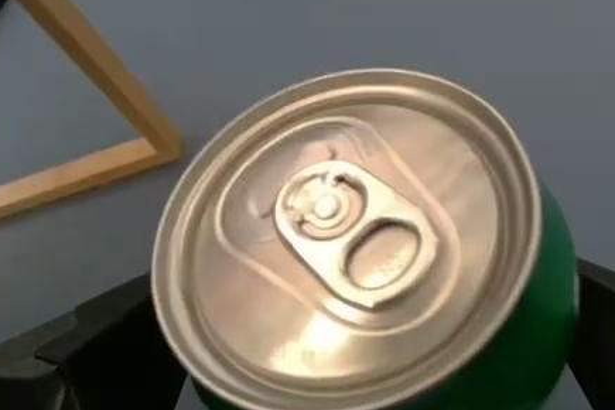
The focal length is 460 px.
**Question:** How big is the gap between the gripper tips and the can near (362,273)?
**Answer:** About 4.0 centimetres

